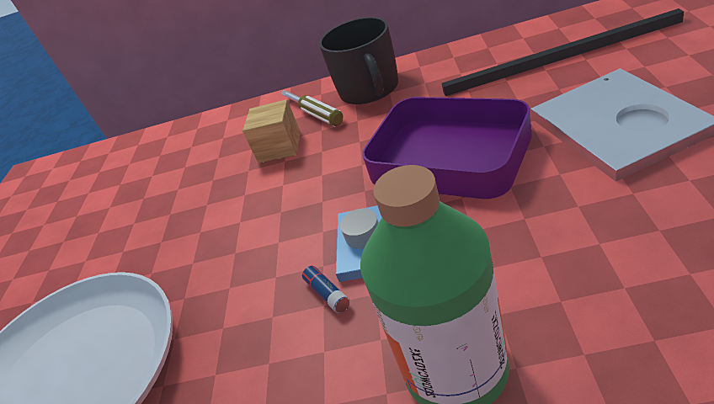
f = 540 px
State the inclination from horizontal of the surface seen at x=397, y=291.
56 deg

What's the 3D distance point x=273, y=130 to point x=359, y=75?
4.7 in

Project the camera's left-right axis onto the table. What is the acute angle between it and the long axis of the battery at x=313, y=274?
54 deg

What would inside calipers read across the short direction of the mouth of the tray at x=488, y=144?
4.2 in

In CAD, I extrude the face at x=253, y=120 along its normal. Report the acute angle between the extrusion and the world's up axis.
0 deg

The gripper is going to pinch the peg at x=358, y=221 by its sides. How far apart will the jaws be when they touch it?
1.3 in

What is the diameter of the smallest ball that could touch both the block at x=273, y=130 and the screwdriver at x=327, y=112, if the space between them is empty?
0.9 in

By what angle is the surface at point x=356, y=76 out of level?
88 deg

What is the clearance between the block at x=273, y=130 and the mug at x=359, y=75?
2.6 in

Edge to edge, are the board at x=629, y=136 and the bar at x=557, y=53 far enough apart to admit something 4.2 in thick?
No

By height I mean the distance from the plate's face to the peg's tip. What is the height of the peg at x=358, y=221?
0.6 in

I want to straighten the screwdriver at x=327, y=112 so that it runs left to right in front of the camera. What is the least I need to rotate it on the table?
52 deg

